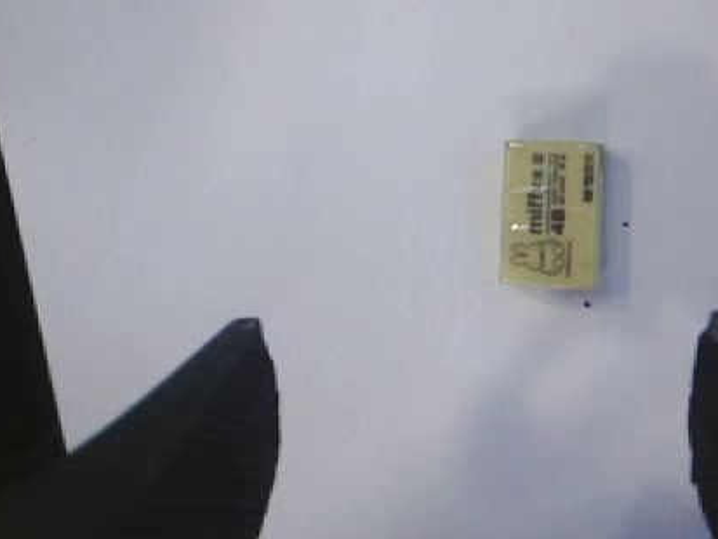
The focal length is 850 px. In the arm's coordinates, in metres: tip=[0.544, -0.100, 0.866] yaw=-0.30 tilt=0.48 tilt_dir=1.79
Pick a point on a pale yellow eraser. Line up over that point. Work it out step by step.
Pale yellow eraser: at (555, 218)
Where the gripper would land: (547, 273)
Error right in the image ≈ 0.002 m
Error up in the image ≈ 0.012 m
Image right, in the arm's axes = (cos(yaw), sin(yaw)) = (cos(-0.30), sin(-0.30)) = (0.955, -0.296)
Image up, in the arm's axes = (-sin(yaw), cos(yaw)) = (0.296, 0.955)
Move = error right × image right + error up × image up = 0.002 × (0.955, -0.296) + 0.012 × (0.296, 0.955) = (0.005, 0.011) m
New position = tip + move = (0.544, -0.100) + (0.005, 0.011) = (0.549, -0.089) m
Distance to move = √(0.005² + 0.011²) = 0.012 m
Lined up before moving (within 0.02 m)? 0.012 < 0.02, so yes
